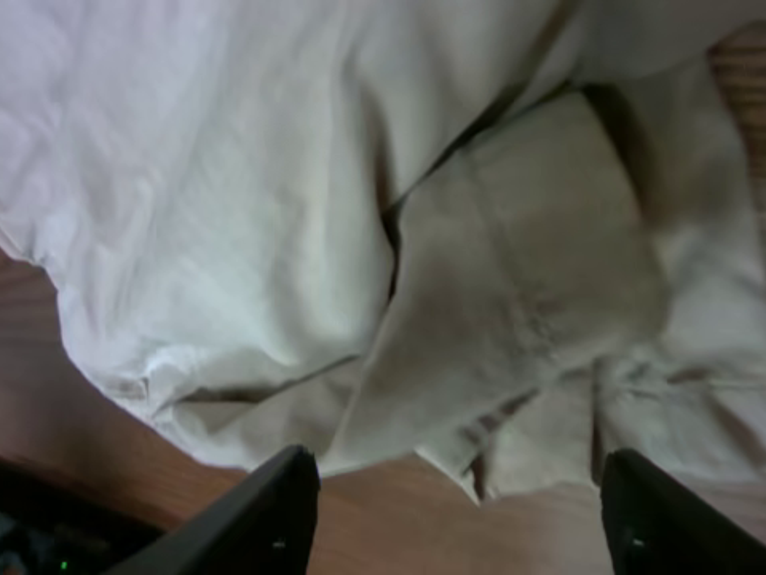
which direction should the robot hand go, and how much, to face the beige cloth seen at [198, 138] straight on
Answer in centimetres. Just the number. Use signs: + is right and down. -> (-7.4, -4.8)
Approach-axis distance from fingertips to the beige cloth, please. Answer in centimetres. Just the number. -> 7.9
